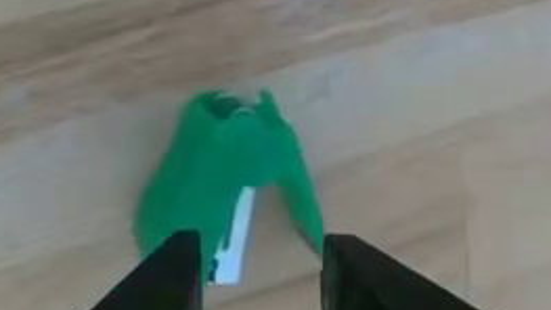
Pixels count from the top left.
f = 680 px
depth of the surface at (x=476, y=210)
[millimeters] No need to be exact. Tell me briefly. Depth: 168 mm.
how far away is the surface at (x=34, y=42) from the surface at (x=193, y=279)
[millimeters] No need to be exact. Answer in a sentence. That's roughly 56 mm.
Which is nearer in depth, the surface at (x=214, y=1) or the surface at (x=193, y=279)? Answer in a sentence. Pretty sure it's the surface at (x=193, y=279).
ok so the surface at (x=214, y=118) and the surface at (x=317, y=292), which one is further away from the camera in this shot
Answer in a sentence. The farther one is the surface at (x=317, y=292).
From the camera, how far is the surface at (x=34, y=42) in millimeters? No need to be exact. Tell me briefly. Somewhere near 116 mm.
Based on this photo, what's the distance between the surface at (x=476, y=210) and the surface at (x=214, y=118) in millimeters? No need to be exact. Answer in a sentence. The distance is about 75 mm.
